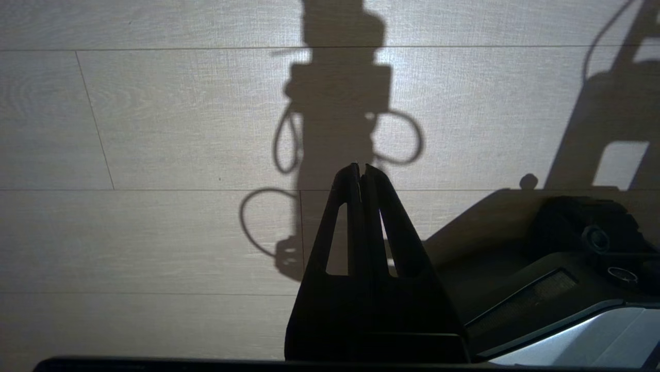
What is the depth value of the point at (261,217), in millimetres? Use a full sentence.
The depth of the point at (261,217) is 528 mm.
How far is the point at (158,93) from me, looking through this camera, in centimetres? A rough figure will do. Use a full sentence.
From the viewpoint of this photo, the point at (158,93) is 46 cm away.
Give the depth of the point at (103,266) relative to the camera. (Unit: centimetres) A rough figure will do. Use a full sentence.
Along the camera's viewing axis, the point at (103,266) is 57 cm out.
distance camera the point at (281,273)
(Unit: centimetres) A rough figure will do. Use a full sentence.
The estimated depth of the point at (281,273) from the camera is 57 cm.
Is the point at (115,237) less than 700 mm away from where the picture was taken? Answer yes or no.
yes
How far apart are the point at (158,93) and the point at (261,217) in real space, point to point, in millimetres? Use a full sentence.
The 3D distance between the point at (158,93) and the point at (261,217) comes to 227 mm.
